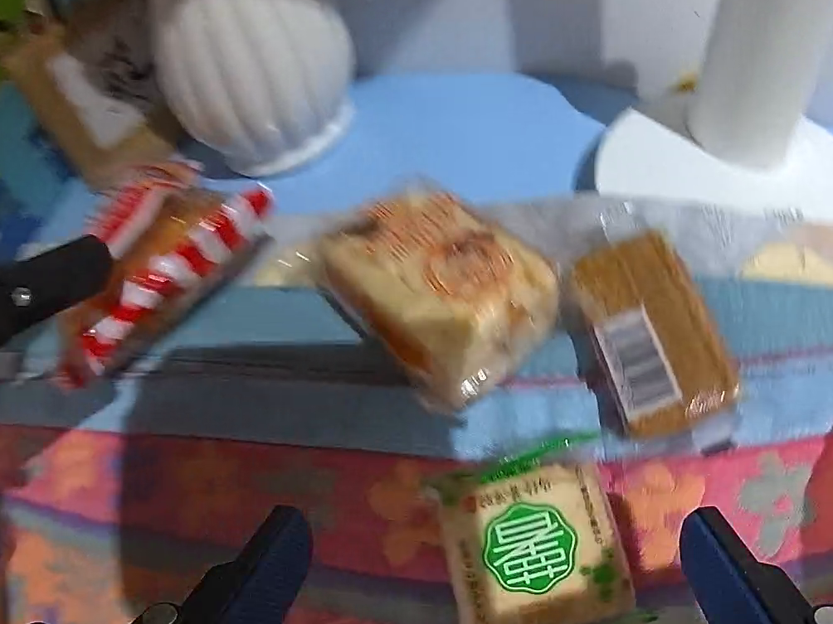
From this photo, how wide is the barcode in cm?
1.7 cm
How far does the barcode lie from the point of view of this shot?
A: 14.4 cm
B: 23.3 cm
A
